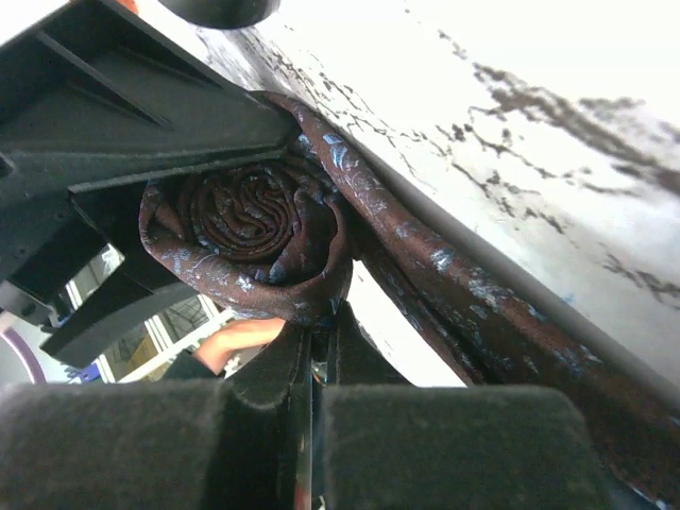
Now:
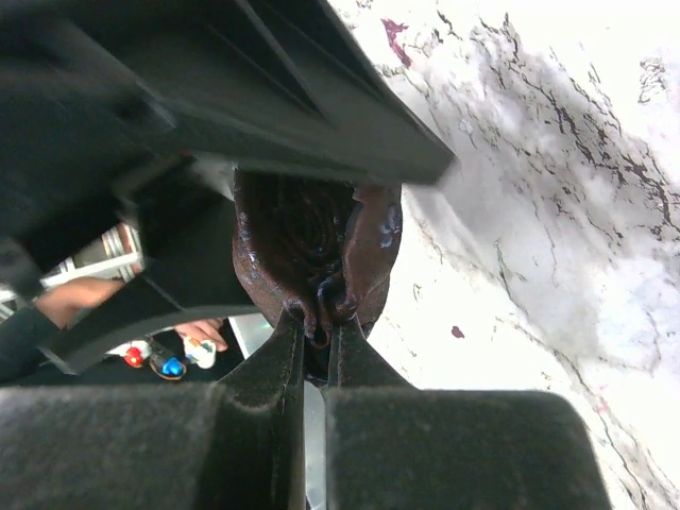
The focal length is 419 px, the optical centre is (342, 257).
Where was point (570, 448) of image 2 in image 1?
on the gripper
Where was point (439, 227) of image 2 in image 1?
hidden
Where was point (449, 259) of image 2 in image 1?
hidden
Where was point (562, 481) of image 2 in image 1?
on the gripper
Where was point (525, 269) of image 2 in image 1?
hidden
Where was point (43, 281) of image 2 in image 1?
moved
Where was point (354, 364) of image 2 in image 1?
on the gripper
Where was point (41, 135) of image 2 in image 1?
out of view
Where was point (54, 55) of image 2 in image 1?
out of view
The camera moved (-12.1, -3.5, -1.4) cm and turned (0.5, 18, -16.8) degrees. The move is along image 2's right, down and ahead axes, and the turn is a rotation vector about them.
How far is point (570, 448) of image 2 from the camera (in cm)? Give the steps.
In image 1: it moves with the camera, so can't triangulate
Depth by eye ≈ 3.1 cm
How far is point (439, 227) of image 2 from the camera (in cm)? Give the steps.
In image 1: hidden, so can't triangulate
Depth by eye ≈ 20.7 cm
